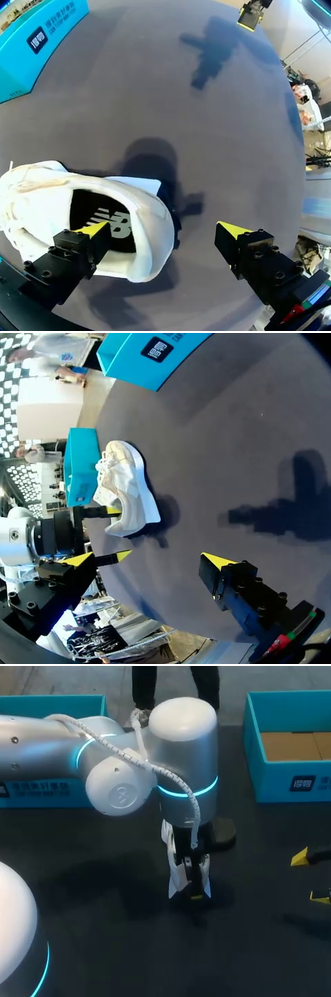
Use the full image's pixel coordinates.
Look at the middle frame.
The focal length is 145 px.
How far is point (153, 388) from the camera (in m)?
0.278
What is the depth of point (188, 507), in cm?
27.4
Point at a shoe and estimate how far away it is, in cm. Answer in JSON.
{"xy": [124, 488], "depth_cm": 31.5}
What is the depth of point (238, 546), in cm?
19.4
